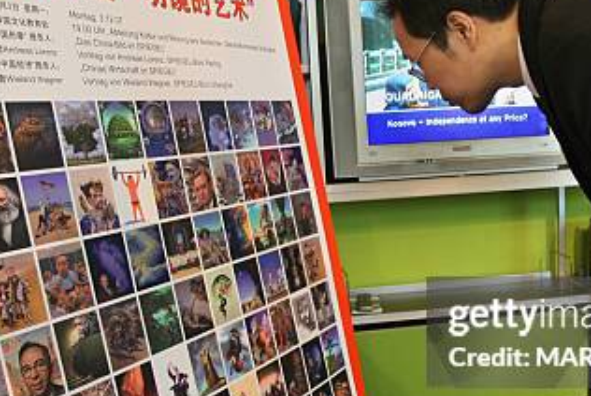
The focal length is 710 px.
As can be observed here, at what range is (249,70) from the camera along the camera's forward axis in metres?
1.72

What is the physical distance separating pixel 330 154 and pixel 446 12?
147 centimetres

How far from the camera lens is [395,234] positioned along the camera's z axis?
9.50 ft

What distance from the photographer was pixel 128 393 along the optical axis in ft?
4.17

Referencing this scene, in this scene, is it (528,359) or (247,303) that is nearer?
(247,303)

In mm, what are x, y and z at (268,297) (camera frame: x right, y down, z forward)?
(-63, 237, 1680)

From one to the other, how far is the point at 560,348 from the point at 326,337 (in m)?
1.58

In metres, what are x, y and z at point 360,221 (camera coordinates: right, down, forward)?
(0.26, 0.09, 2.86)

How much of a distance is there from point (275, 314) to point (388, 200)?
4.20 feet

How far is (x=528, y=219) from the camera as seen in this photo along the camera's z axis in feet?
9.76

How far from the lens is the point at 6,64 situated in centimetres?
113

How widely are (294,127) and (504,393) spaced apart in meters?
1.56

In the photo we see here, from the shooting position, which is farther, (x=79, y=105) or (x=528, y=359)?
(x=528, y=359)

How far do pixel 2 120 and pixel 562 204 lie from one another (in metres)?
2.32

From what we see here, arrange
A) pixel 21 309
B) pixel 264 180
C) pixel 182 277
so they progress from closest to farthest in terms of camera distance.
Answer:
pixel 21 309 → pixel 182 277 → pixel 264 180

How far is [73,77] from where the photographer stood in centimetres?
124

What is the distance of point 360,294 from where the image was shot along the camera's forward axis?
2.79m

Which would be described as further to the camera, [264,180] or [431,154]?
[431,154]

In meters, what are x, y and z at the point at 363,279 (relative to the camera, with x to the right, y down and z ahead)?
(0.28, 0.33, 2.89)

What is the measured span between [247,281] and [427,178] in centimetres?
110

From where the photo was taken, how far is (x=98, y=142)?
127 cm

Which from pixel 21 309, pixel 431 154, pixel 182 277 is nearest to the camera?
pixel 21 309

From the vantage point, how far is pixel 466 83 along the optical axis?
1.16 m
